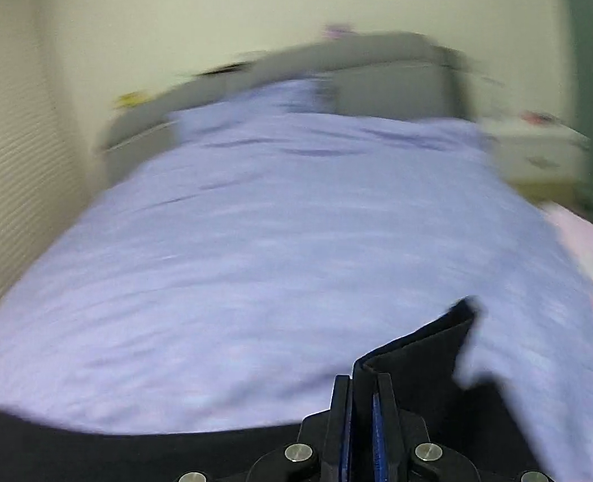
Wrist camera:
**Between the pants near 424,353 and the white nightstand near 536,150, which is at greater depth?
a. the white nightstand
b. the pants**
a. the white nightstand

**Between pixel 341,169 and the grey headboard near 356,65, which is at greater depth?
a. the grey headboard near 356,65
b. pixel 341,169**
a. the grey headboard near 356,65

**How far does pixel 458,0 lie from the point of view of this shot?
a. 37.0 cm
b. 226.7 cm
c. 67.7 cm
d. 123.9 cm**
d. 123.9 cm

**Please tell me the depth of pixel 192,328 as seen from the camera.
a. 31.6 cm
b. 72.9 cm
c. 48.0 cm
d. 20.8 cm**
c. 48.0 cm

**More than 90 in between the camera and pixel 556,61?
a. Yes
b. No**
b. No

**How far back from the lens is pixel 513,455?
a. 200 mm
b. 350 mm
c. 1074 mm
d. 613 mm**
a. 200 mm

